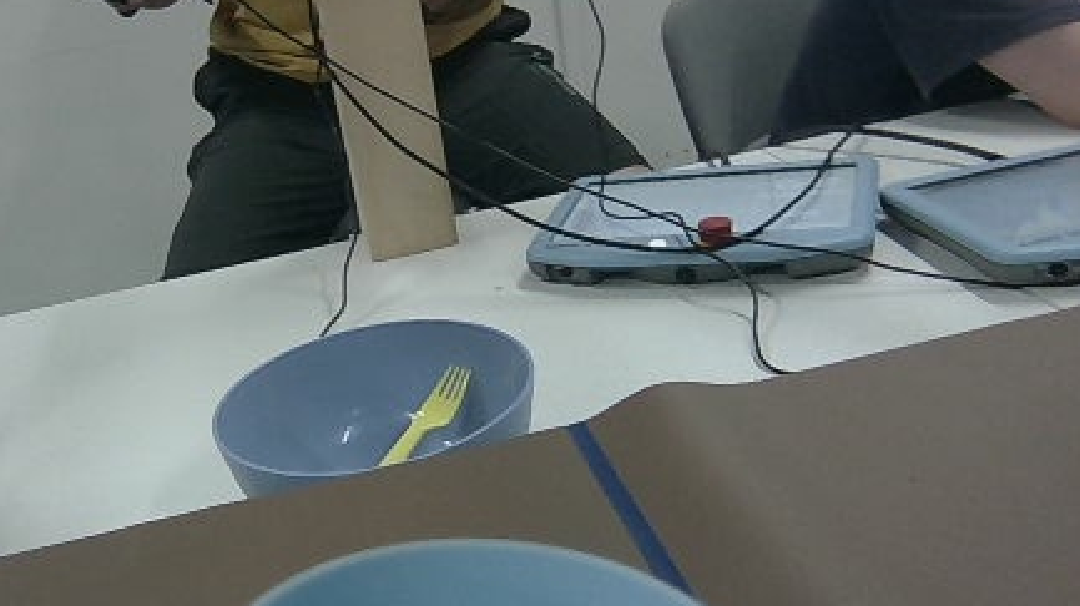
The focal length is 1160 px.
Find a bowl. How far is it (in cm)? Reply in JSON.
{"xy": [320, 412], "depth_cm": 76.2}
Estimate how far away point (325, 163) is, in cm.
143.5
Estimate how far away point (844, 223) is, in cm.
97.7
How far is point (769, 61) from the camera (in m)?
1.59
